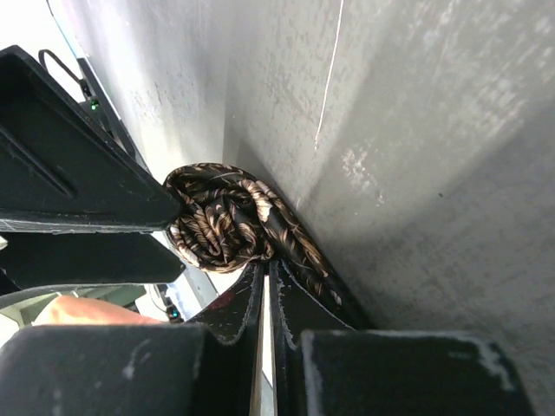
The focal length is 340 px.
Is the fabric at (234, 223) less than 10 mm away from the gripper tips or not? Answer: No.
